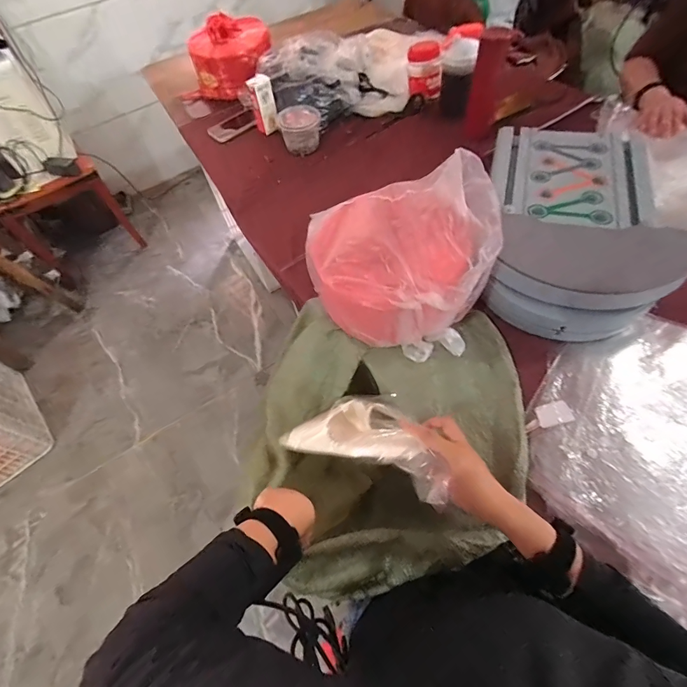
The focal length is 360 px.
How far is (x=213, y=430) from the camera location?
4.026ft

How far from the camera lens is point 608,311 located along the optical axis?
0.554m

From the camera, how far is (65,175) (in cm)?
132.1

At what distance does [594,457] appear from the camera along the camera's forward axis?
1.621ft

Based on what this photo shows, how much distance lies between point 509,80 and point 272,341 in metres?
1.056

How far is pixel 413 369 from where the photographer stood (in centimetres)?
61.0

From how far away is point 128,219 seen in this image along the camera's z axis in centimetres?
158.7

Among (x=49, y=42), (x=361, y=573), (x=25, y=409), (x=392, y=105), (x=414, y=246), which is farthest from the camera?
(x=49, y=42)

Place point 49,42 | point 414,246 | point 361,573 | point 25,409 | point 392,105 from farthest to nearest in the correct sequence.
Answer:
1. point 49,42
2. point 25,409
3. point 392,105
4. point 414,246
5. point 361,573

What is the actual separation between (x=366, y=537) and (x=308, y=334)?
0.356 meters

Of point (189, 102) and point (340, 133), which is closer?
point (340, 133)

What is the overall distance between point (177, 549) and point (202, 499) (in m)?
0.142

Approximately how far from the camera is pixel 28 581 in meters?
1.024

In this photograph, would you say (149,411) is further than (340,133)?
Yes

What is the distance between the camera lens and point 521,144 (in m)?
0.756

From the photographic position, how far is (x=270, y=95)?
3.007 feet

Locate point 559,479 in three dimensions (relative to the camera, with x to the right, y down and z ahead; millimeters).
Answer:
(295, 186, 493)

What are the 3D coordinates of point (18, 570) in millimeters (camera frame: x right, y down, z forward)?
(-937, 656, 1040)

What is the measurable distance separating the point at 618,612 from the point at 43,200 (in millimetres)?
1831

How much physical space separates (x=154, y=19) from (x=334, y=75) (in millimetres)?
1204

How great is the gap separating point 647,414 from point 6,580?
1591mm

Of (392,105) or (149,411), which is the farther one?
(149,411)

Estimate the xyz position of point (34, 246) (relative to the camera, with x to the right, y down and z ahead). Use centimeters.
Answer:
(-122.4, -38.4, 142.9)
